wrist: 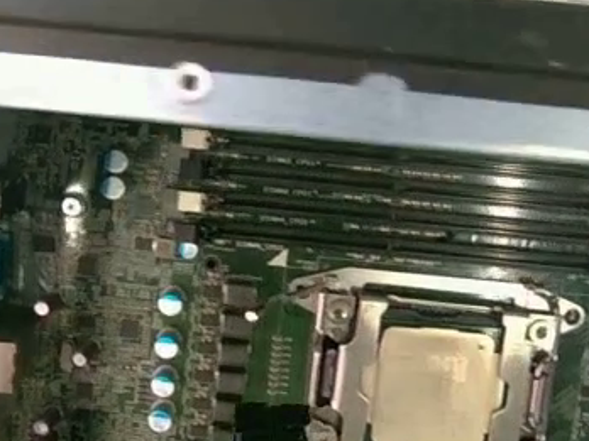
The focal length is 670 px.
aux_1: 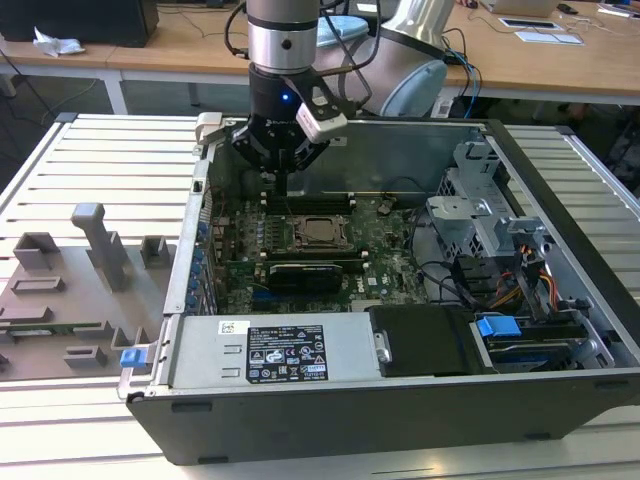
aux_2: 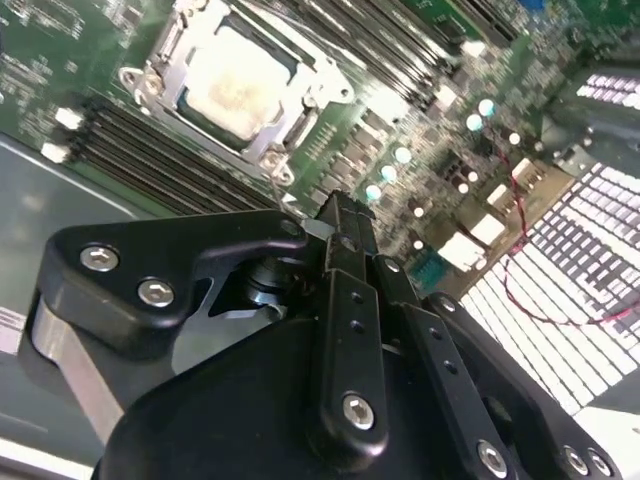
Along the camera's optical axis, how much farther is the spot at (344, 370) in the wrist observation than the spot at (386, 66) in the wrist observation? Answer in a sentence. That's about 15.6cm.
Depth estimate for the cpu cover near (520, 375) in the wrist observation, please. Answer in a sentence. That's 24.1cm.
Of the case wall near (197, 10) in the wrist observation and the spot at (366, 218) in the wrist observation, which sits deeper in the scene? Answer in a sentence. That's the spot at (366, 218) in the wrist observation.
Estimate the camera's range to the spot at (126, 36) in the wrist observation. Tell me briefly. Around 7.7cm.
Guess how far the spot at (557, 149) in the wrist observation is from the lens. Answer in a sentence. I'd estimate 8.4cm.
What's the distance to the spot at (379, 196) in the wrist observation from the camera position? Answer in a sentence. I'd say 23.4cm.
